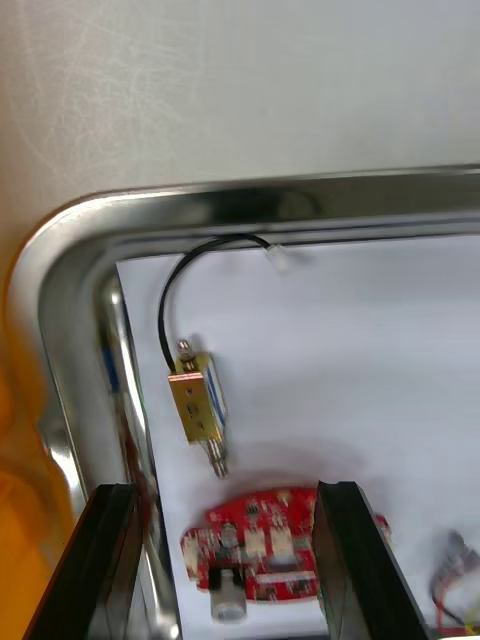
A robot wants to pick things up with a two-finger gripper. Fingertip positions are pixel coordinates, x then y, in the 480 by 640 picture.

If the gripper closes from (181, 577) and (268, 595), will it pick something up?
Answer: Yes

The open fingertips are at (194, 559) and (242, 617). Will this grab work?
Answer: Yes

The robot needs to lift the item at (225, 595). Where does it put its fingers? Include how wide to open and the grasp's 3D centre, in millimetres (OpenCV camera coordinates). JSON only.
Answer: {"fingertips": [[184, 588], [269, 586]], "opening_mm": 39, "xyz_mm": [-2, 126, 177]}

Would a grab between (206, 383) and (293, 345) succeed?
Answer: No

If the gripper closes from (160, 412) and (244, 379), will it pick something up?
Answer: Yes

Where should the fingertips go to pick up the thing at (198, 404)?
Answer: [[146, 385], [242, 361]]

